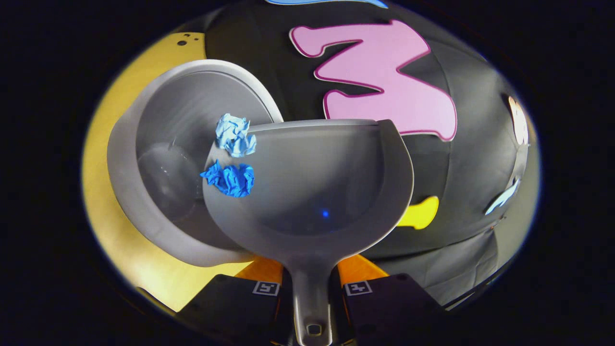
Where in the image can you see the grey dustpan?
(326, 192)

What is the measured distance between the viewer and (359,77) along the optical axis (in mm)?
267

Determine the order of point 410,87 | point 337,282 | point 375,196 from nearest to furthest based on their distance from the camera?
point 337,282 < point 375,196 < point 410,87

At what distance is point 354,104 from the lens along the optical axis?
1.022 feet

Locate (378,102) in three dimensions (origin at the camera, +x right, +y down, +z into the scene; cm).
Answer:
(16.4, -19.9, 29.3)

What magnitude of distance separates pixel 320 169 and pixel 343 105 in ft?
0.830

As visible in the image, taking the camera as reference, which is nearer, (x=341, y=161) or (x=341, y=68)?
(x=341, y=161)

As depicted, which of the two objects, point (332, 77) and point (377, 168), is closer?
point (377, 168)

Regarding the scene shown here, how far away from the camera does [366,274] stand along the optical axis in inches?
3.07

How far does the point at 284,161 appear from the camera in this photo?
16.4cm

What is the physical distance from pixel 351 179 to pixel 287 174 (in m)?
0.069

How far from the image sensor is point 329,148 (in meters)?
0.163

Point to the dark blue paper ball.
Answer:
(229, 178)

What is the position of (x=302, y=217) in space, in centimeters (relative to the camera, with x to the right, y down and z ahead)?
(-0.6, 4.8, 15.3)

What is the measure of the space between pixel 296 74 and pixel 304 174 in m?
0.323

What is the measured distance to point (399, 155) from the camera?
0.464 feet

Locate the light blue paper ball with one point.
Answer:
(234,135)

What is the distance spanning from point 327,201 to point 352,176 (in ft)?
0.134

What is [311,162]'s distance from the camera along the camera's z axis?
0.163 metres

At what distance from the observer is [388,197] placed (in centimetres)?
13.7
